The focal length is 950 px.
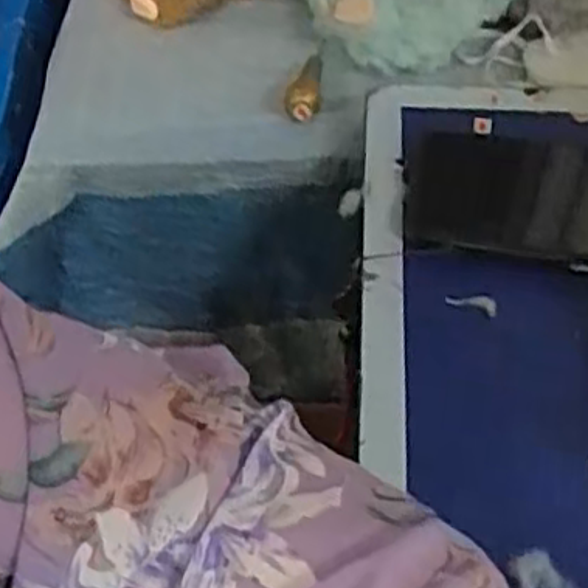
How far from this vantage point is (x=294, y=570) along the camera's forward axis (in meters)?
0.29

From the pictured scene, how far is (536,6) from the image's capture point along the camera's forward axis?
1.887 feet

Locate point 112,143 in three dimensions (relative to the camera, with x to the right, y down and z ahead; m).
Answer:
(-0.105, -0.087, 0.547)

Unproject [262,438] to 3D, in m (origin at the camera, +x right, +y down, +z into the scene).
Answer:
(-0.010, 0.048, 0.317)

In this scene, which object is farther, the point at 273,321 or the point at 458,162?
the point at 273,321

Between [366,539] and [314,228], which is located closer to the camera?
[366,539]

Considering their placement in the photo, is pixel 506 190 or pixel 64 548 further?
pixel 506 190

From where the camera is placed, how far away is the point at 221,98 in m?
0.56

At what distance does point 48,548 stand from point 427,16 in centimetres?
38.9

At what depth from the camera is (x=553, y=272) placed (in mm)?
446

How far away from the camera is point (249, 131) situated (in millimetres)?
547

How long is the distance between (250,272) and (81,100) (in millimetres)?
151

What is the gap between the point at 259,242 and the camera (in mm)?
598

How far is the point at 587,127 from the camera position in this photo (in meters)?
0.51

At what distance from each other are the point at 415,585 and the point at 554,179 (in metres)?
0.30

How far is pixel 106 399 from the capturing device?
0.955ft

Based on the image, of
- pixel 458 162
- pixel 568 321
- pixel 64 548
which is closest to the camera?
pixel 64 548

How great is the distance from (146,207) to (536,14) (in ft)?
0.86

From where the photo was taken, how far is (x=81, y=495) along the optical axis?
276 mm

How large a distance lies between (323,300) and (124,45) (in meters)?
0.20

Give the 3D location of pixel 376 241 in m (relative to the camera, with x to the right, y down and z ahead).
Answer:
(0.039, -0.025, 0.459)

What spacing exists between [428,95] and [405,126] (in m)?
0.02

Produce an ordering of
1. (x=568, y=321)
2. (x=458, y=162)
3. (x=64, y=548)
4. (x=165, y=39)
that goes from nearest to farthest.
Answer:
1. (x=64, y=548)
2. (x=568, y=321)
3. (x=458, y=162)
4. (x=165, y=39)
